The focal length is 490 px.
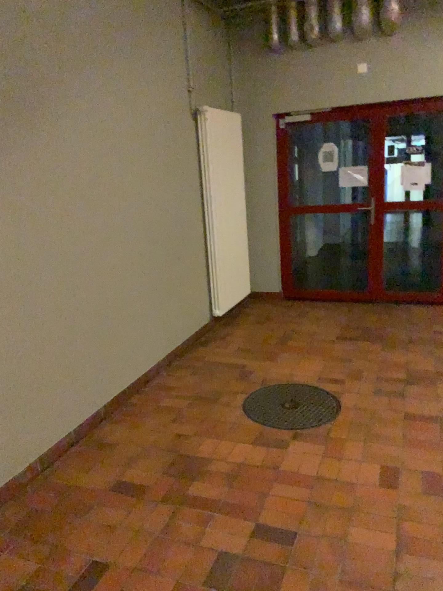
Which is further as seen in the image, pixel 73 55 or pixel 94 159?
pixel 94 159

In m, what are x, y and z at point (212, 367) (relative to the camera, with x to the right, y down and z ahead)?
(-0.07, 0.64, 4.04)

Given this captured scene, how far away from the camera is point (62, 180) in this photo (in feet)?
9.51

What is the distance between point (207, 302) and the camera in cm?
488

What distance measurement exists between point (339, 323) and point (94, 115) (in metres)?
2.96

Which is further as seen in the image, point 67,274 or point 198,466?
point 67,274

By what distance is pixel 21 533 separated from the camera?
228 centimetres

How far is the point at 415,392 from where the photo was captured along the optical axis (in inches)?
133

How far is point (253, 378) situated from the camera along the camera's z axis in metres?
3.78

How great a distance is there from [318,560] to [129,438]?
4.63ft

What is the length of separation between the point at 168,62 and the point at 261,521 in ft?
11.5

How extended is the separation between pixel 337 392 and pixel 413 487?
3.54ft

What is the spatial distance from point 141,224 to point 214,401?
4.73 ft

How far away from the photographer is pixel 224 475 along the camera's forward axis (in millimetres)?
2609

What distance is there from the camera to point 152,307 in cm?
397

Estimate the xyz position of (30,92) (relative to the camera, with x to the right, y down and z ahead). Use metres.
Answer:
(-1.02, -1.05, 2.63)

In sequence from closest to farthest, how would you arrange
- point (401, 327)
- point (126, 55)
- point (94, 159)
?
point (94, 159) → point (126, 55) → point (401, 327)

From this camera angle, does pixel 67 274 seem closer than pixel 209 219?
Yes

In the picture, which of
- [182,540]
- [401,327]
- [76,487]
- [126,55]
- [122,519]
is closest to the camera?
[182,540]

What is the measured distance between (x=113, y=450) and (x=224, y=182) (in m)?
2.93

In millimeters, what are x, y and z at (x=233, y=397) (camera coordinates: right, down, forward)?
(90, 771, 3502)

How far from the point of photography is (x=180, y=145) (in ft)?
14.3

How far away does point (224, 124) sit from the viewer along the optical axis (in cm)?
493
